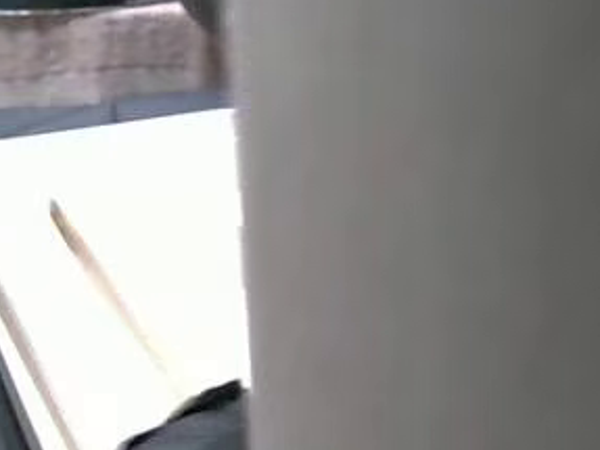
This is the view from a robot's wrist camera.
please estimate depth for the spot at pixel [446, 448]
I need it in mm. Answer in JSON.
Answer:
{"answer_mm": 51}
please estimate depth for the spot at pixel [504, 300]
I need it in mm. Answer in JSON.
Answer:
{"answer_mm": 47}
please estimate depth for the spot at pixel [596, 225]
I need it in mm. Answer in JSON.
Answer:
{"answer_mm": 44}
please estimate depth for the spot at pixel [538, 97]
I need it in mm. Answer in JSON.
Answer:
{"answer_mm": 43}
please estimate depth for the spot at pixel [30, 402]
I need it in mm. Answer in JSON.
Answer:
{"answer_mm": 317}
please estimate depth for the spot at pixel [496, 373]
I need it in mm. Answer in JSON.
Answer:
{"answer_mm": 48}
